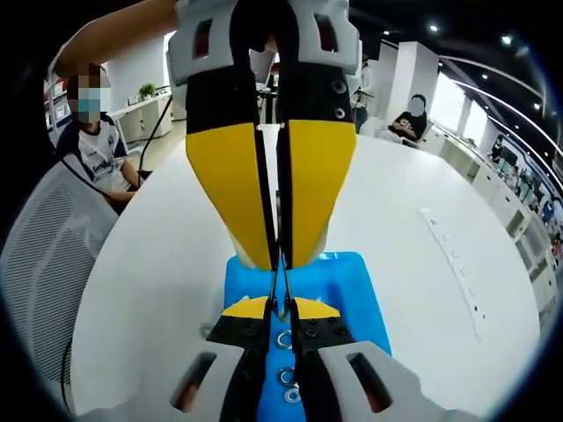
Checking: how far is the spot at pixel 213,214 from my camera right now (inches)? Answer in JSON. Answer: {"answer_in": 10.2}
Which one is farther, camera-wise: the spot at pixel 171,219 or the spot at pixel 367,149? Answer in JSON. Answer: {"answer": "spot at pixel 367,149"}
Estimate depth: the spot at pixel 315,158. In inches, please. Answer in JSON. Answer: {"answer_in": 2.0}
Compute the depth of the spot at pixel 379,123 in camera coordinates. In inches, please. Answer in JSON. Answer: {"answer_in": 65.1}
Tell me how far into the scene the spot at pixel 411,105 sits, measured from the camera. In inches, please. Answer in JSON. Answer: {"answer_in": 57.9}
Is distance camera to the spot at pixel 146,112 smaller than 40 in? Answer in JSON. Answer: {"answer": false}
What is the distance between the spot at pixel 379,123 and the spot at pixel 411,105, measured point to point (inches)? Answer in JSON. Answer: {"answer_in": 20.6}
